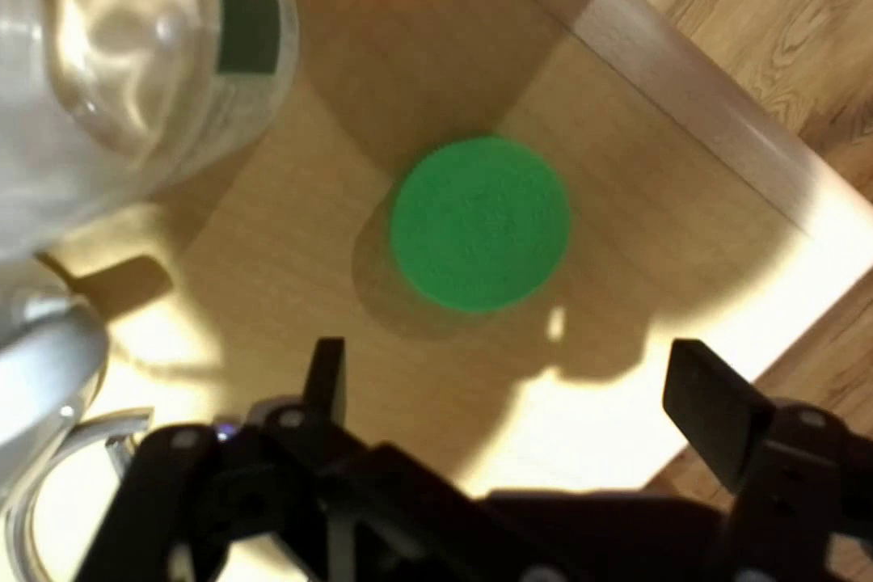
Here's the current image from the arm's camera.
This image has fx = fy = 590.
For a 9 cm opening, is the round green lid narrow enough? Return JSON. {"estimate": true}
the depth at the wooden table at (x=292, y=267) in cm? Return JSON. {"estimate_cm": 21.5}
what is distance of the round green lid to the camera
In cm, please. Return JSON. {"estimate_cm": 19.8}
